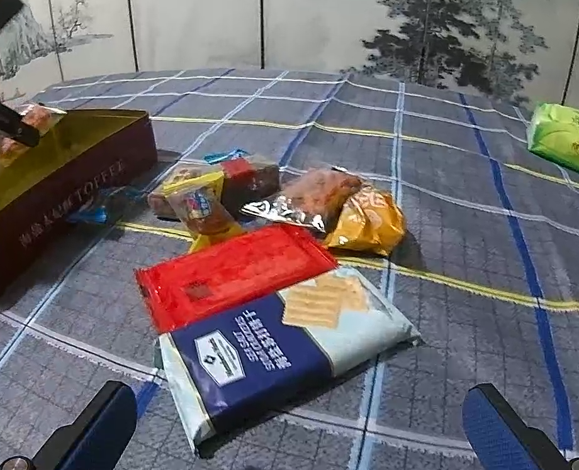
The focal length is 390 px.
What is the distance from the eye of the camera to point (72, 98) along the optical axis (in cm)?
62.8

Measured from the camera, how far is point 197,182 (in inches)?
10.10

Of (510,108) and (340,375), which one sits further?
(510,108)

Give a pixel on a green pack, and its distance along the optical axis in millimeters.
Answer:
(577,142), 363 millimeters

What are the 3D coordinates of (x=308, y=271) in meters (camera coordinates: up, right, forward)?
(-0.021, 0.011, 0.220)

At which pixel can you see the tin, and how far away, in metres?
(45,217), 0.250 metres

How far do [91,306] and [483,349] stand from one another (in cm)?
22.8

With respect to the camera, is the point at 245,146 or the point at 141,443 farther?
the point at 245,146

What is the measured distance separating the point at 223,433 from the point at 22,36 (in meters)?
1.975

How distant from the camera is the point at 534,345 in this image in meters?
0.184

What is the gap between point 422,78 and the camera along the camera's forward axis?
1.047m

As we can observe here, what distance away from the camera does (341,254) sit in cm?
24.6

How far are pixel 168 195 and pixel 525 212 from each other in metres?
0.291

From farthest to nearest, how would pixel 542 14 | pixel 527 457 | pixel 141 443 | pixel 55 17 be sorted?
pixel 55 17, pixel 542 14, pixel 141 443, pixel 527 457

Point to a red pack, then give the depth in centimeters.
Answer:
[228,274], 21.6 centimeters

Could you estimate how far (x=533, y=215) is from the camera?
0.292m

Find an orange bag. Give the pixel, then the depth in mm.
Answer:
(360, 217), 243 mm

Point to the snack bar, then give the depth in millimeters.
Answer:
(36, 120), 308 millimeters

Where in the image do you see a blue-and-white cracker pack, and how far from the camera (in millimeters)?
[284, 349], 171 millimeters

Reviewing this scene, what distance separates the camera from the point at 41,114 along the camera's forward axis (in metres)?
0.316

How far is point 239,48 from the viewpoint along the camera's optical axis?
115.6 cm

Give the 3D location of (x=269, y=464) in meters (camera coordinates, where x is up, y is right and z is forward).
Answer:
(-0.095, -0.009, 0.140)

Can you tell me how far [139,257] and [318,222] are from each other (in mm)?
122
